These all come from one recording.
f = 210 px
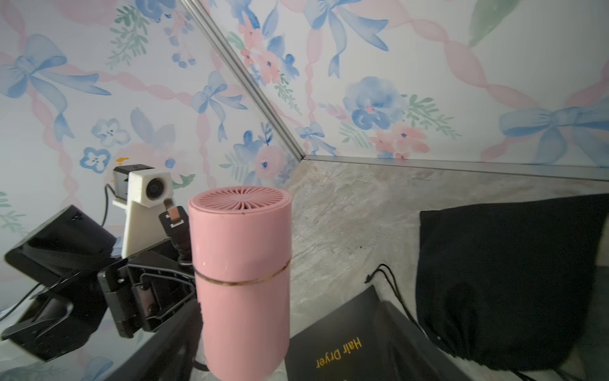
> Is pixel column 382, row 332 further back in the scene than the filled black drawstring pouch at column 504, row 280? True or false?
False
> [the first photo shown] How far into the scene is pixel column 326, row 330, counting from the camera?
41.6 cm
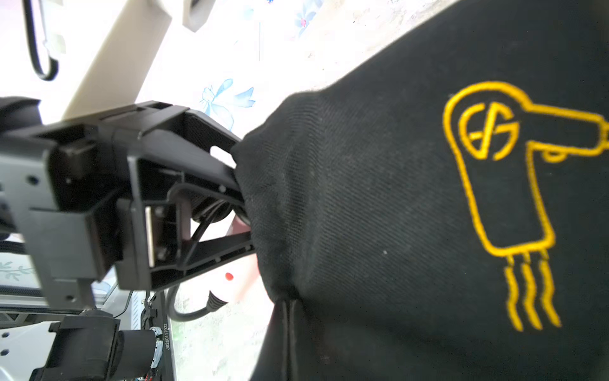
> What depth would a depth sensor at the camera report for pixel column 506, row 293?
6.9 cm
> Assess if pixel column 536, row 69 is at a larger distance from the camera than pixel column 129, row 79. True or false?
False
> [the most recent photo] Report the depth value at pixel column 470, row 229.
6.8 cm
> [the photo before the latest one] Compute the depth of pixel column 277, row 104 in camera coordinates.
75.4 cm
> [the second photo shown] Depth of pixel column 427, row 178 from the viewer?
6.8 cm
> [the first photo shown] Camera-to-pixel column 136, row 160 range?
63.0 cm
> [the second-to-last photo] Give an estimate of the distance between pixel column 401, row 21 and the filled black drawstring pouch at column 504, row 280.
36.4 cm
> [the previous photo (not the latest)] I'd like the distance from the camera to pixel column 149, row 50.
60.9 cm
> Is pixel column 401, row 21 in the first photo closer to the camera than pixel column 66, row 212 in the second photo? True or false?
False
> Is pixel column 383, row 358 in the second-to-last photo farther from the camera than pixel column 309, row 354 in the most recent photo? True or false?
True
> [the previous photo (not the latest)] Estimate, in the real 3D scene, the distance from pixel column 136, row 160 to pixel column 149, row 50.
29.7 cm
